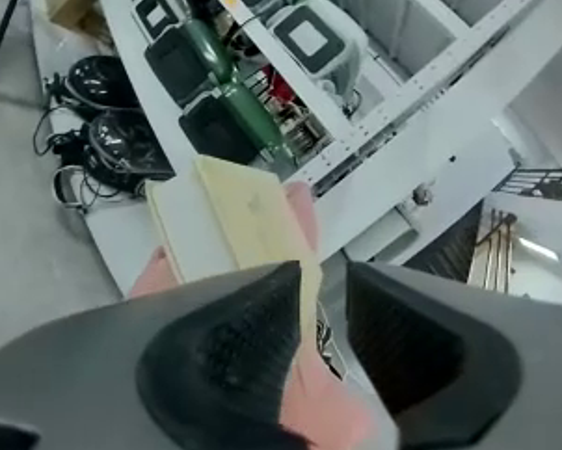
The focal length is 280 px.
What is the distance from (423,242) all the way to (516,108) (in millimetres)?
5444

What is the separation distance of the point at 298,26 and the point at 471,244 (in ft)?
16.77

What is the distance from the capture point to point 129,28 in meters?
0.91

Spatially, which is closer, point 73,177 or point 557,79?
point 73,177

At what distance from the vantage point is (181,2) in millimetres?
915

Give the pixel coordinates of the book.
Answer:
(224, 216)

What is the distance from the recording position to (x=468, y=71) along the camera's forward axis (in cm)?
89.0

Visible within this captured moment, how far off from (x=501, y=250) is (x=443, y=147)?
14.168 ft

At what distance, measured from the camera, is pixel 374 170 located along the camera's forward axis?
1.09m

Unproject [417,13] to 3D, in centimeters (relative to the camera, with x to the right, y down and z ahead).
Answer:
(42.0, -63.1, 62.9)

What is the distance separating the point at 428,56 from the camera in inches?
30.93

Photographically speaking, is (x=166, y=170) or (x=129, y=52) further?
(x=166, y=170)

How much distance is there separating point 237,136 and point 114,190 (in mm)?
607

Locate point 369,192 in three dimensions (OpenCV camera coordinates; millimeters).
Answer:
(360, -123, 1123)

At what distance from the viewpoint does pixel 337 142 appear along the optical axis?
2.169 ft

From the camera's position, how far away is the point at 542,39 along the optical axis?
744mm

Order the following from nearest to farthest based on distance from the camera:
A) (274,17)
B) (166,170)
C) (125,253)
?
1. (274,17)
2. (125,253)
3. (166,170)

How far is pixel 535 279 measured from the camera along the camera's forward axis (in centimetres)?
395.4
